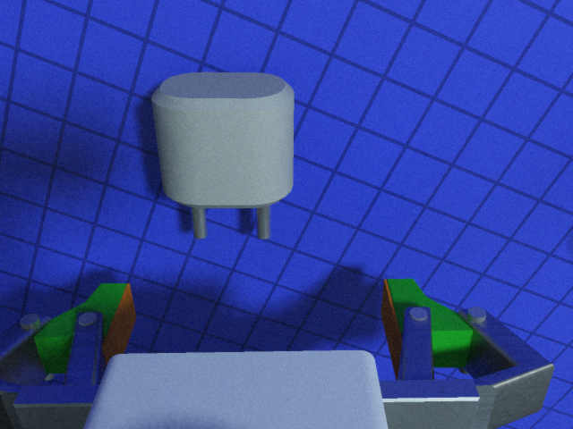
Q1. Operator question: how far should I jog the arm left/right and up/down to center on the charger seen at column 226, row 143?
A: 6 millimetres to the left, then 51 millimetres up
B: 6 millimetres to the left, then 51 millimetres down
A1. A

Q2. what's the forward distance to the spot at column 23, row 32 from the fingertips along the tool axis
A: 23 millimetres
B: 13 millimetres
A2. A

Q3. left shift needed to align gripper with the spot at column 23, row 32?
A: Yes
B: No
A3. A

Q4. What forward advance puts the fingertips level with the spot at column 338, row 76?
A: 23 millimetres
B: 11 millimetres
C: 5 millimetres
D: 47 millimetres
A4. A

